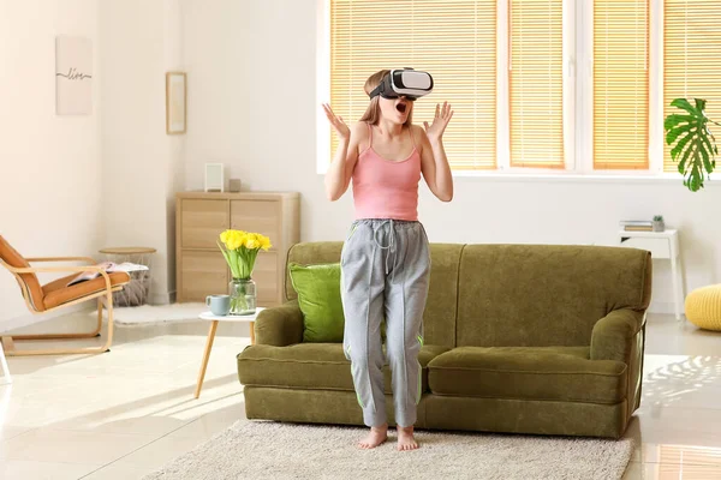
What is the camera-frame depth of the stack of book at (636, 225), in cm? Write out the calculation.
Opposite edges: (620, 225), (652, 225)
True span across the view ≈ 22.8 cm
Span in the image = 652 − 620 = 32 px
Focal length ≈ 1150 px
Depth = focal length × true span ÷ span in the image = 1150 × 22.8 ÷ 32 = 819.4 cm
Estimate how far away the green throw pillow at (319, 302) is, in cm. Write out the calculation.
Opposite edges: (314, 264), (319, 343)
True span across the view ≈ 35.9 cm
Span in the image = √((319 − 314)² + (343 − 264)²) = 79 px
Depth = focal length × true span ÷ span in the image = 1150 × 35.9 ÷ 79 = 522.6 cm
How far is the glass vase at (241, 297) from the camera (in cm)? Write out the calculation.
Opposite edges: (242, 278), (242, 315)
True span across the view ≈ 17.7 cm
Span in the image = 315 − 278 = 37 px
Depth = focal length × true span ÷ span in the image = 1150 × 17.7 ÷ 37 = 550.1 cm
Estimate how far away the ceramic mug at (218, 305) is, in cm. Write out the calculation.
Opposite edges: (205, 302), (230, 302)
True span across the view ≈ 11.6 cm
Span in the image = 230 − 205 = 25 px
Depth = focal length × true span ÷ span in the image = 1150 × 11.6 ÷ 25 = 533.6 cm
